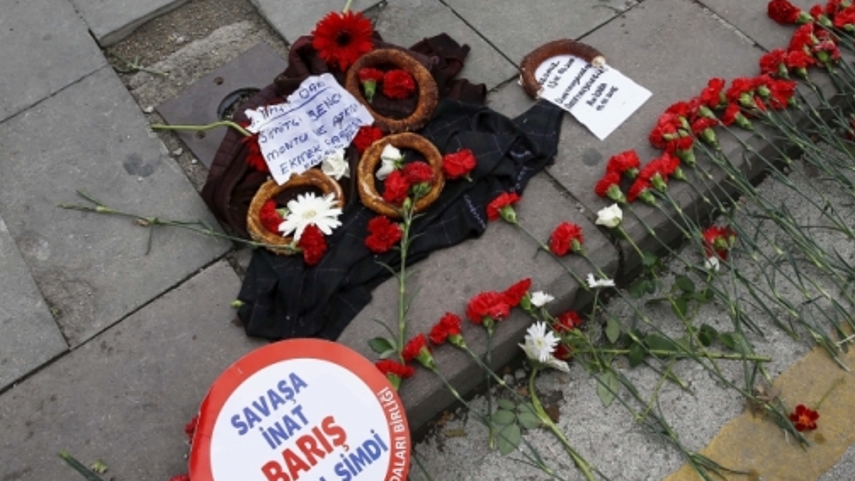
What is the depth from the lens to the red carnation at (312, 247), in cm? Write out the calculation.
Edges: (312, 224), (312, 265)
Real size across the line of sight: about 12.6 cm
Apparent size = 265 - 224 = 41 px
Focal length: about 890 px
Distance from the camera = focal length * real size / apparent size = 890 * 12.6 / 41 = 273.5 cm
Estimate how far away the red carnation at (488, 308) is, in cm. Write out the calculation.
Edges: (465, 309), (510, 309)
Real size across the line of sight: about 12.8 cm
Apparent size = 510 - 465 = 45 px
Distance from the camera = focal length * real size / apparent size = 890 * 12.8 / 45 = 253.2 cm
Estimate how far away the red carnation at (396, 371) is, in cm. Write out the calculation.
Edges: (375, 362), (412, 375)
Real size across the line of sight: about 10.7 cm
Apparent size = sqrt((412 - 375)^2 + (375 - 362)^2) = 39 px
Distance from the camera = focal length * real size / apparent size = 890 * 10.7 / 39 = 244.2 cm
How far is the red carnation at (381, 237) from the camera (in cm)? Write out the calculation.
Edges: (381, 215), (381, 254)
Real size across the line of sight: about 11.9 cm
Apparent size = 254 - 215 = 39 px
Distance from the camera = focal length * real size / apparent size = 890 * 11.9 / 39 = 271.6 cm
